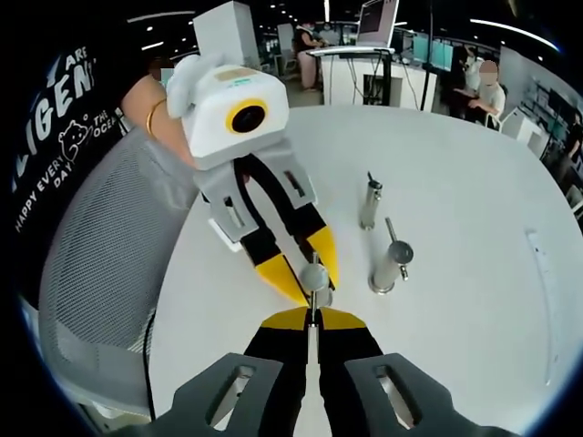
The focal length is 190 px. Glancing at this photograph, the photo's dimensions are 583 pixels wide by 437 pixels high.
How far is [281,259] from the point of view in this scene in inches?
5.18

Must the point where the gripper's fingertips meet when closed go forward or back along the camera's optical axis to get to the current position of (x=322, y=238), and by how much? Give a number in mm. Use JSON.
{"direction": "forward", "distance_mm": 19}

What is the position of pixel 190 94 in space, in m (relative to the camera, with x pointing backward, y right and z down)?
(-0.086, -0.071, -0.081)

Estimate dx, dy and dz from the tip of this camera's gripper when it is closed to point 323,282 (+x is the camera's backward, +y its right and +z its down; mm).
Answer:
(9, 9, -24)

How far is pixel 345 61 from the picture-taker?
128.4 cm

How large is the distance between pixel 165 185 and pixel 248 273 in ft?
0.697

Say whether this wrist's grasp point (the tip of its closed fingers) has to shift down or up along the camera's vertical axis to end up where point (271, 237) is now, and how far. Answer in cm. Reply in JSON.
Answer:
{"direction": "up", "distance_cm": 5.2}

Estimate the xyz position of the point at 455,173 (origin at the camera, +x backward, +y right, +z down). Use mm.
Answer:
(-257, 268, -87)

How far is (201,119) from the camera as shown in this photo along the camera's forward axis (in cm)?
8.7

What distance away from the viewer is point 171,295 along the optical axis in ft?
0.602

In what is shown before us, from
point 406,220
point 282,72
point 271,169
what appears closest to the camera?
point 271,169

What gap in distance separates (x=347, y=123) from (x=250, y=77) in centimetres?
34.6

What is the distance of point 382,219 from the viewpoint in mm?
218

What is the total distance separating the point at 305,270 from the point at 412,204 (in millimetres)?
186

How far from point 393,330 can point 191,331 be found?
0.203 m

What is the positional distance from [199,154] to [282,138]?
0.242 feet

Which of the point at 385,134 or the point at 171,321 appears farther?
the point at 385,134

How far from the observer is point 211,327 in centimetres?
16.1

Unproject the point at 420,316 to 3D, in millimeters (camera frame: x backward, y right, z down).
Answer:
(-145, 112, 90)

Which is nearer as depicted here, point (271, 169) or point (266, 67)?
point (271, 169)

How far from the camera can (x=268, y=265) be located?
0.420ft

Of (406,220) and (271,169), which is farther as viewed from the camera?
(406,220)

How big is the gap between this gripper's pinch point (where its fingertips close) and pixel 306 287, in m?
0.023

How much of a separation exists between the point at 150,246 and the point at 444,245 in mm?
396

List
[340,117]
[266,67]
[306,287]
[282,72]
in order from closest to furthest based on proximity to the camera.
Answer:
1. [306,287]
2. [340,117]
3. [266,67]
4. [282,72]

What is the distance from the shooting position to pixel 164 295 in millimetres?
184

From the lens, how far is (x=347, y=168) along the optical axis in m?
0.282
